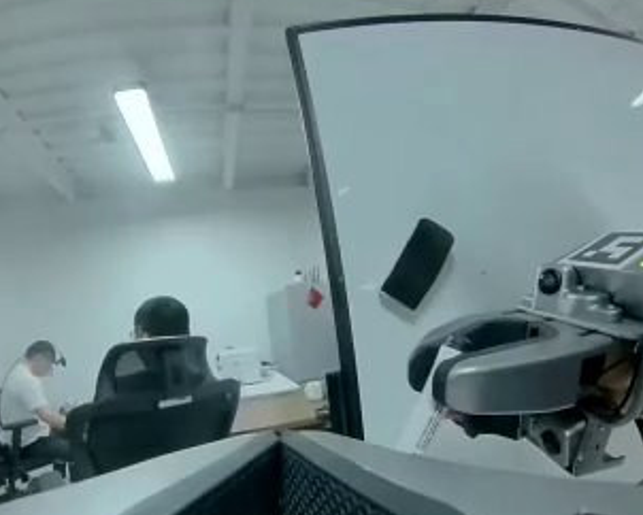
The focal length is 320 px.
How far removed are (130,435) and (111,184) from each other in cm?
334.9

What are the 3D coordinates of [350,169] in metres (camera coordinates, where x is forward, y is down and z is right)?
(0.459, -0.128, 0.043)

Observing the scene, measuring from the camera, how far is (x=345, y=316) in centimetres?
42.2

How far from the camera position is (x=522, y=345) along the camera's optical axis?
0.509ft

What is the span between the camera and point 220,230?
3.376 meters

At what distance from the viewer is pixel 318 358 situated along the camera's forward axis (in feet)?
8.949

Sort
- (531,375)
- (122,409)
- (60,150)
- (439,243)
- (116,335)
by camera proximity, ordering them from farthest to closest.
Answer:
(116,335) > (60,150) > (122,409) > (439,243) > (531,375)

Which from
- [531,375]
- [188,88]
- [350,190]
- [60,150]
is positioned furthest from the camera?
[60,150]

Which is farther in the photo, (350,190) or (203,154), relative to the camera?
(203,154)

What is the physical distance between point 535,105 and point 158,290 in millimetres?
3365

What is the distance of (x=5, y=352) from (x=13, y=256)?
3.554ft

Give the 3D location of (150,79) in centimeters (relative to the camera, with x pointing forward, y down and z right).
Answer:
(194.6, -130.5, -120.5)

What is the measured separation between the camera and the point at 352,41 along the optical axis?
1.670 feet

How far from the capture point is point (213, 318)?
3165mm

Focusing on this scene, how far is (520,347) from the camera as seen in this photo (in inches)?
6.01

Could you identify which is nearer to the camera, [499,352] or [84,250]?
[499,352]

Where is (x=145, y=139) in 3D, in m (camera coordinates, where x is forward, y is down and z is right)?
(1.955, -0.837, -1.203)

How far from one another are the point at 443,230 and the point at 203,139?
2881 millimetres

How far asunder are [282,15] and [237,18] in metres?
0.360

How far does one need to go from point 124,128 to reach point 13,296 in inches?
89.44

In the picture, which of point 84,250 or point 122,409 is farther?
point 84,250

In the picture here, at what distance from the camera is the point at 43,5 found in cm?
109.1

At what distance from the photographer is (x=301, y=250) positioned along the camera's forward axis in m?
3.568
